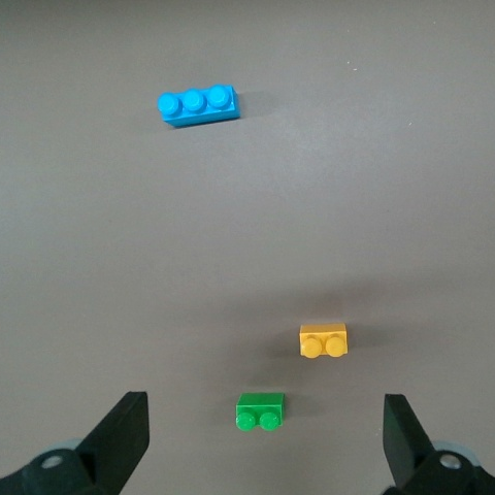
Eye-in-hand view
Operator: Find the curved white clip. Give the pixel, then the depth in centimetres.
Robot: I can't see the curved white clip here.
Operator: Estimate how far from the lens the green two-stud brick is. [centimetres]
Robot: 54.1 centimetres or so.
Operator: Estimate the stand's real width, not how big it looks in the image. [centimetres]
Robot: This photo doesn't show any stand.
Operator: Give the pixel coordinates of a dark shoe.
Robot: The camera can't see the dark shoe from here.
